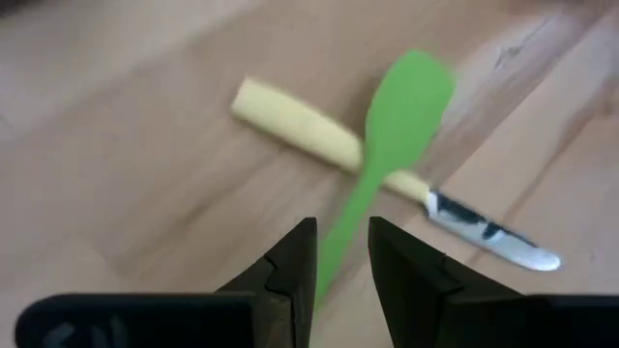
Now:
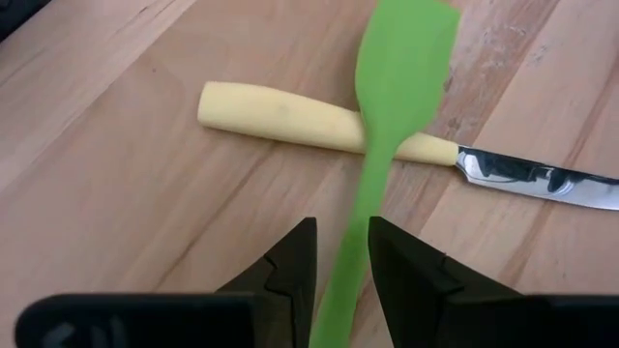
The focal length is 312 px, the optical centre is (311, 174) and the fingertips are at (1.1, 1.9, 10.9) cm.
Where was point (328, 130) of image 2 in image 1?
[336, 147]
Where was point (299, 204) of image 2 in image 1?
[292, 203]
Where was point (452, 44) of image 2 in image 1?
[446, 109]
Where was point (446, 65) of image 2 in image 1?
[438, 120]
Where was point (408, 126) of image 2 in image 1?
[399, 160]
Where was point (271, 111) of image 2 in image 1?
[295, 118]
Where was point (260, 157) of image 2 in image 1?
[269, 155]
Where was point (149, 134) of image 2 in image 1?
[185, 111]
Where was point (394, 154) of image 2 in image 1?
[382, 181]
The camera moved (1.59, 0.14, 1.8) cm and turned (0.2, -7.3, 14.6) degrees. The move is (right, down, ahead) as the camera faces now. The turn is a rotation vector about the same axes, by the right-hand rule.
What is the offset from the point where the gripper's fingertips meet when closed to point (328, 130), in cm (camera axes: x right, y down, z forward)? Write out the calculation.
In image 1: (336, 147)
Lens distortion: small
Corrected for the turn = (336, 147) rotated by (-0.2, 7.3, -14.6) degrees = (369, 137)
Parallax in x = 369 - 328 = 41 px
Pixels from centre = 369 - 311 = 58 px
Depth = (focal length × move right - pixels from centre × move ahead) / parallax = (312 × 1.59 - 58 × 1.8) / 41 = (496.08 - 104.4) / 41 = 391.68 / 41 = 9.6 cm
Right of the camera = (x - centre x) × depth / focal length = (328 - 311) × 9.6 / 312 = 0.5 cm
Down from the camera = (y - centre y) × depth / focal length = (130 - 174) × 9.6 / 312 = -1.4 cm
Offset = (right, down, depth) - fingertips = (0.5, -1.4, 9.6) - (1.1, 1.9, 10.9) = (-0.6, -3.3, -1.3) cm
Between the fingers? no
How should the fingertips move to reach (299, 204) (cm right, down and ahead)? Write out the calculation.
In image 1: (292, 203)
Lens distortion: small
Corrected for the turn = (292, 203) rotated by (-0.2, 7.3, -14.6) degrees = (339, 203)
Parallax in x = 339 - 299 = 40 px
Pixels from centre = 339 - 311 = 28 px
Depth = (focal length × move right - pixels from centre × move ahead) / parallax = (312 × 1.59 - 28 × 1.8) / 40 = (496.08 - 50.4) / 40 = 445.68 / 40 = 11.1 cm
Right of the camera = (x - centre x) × depth / focal length = (299 - 311) × 11.1 / 312 = -0.4 cm
Down from the camera = (y - centre y) × depth / focal length = (204 - 174) × 11.1 / 312 = 1.1 cm
Offset = (right, down, depth) - fingertips = (-0.4, 1.1, 11.1) - (1.1, 1.9, 10.9) = (-1.5, -0.8, 0.2) cm
Between the fingers? maybe
